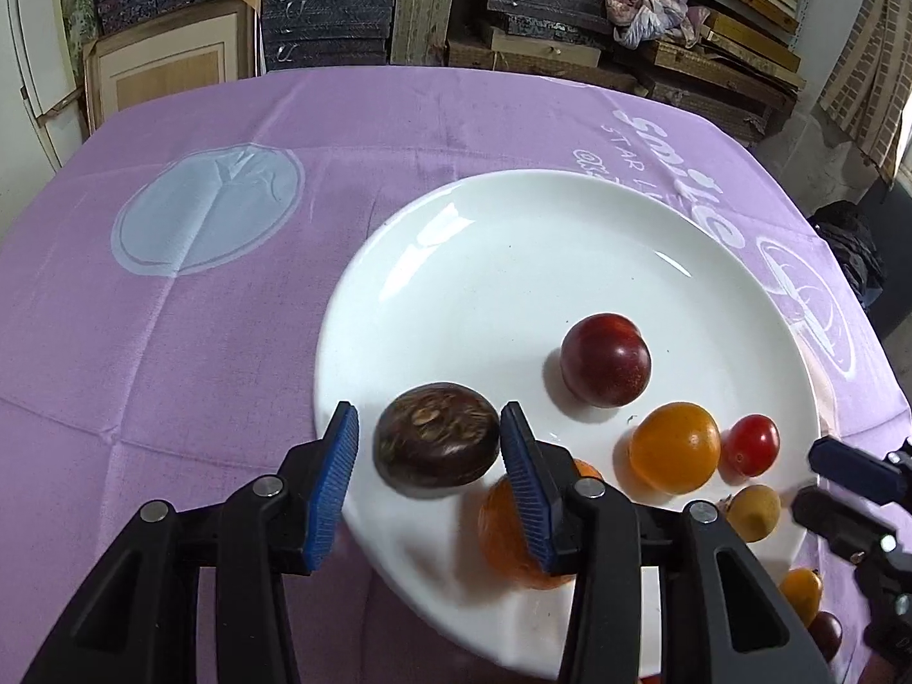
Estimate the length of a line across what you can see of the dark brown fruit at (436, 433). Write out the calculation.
Physical size ≈ 3.4 cm
Edges: (436, 383), (437, 488)
Apparent size = √((437 - 436)² + (488 - 383)²) = 105 px
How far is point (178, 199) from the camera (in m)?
0.252
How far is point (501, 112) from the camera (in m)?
0.361
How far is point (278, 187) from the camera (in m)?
0.260
